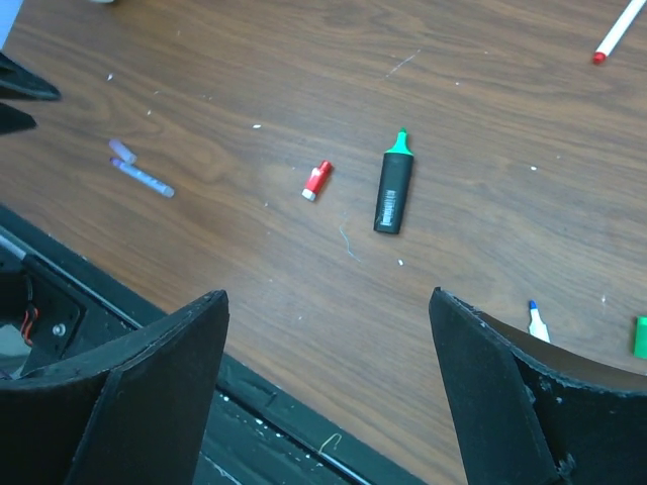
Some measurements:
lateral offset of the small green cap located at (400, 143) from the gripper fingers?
65 mm right.
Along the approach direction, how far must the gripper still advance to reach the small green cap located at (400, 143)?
Approximately 226 mm.
